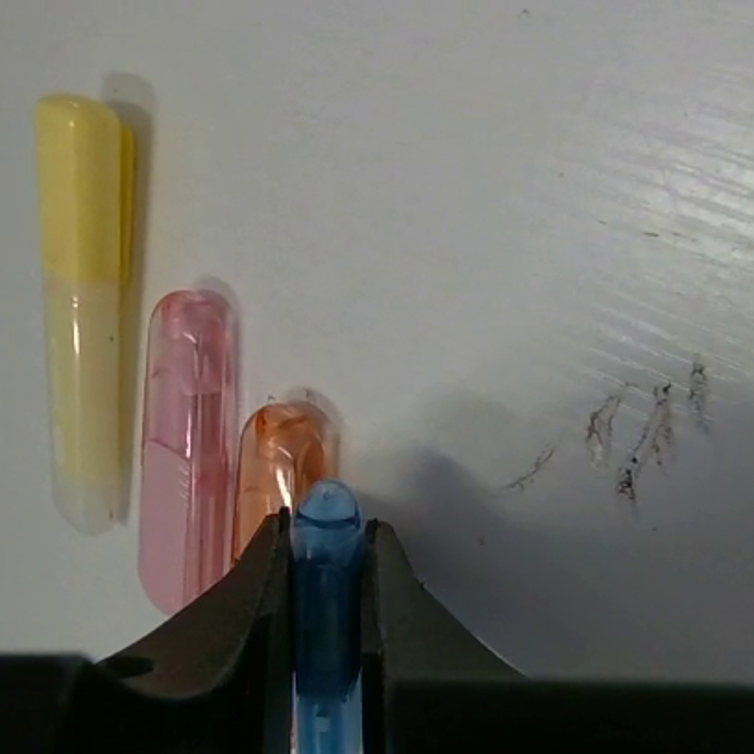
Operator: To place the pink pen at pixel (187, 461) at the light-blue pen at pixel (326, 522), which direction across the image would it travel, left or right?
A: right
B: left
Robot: A
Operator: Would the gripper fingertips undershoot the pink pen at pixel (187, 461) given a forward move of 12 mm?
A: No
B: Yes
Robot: B
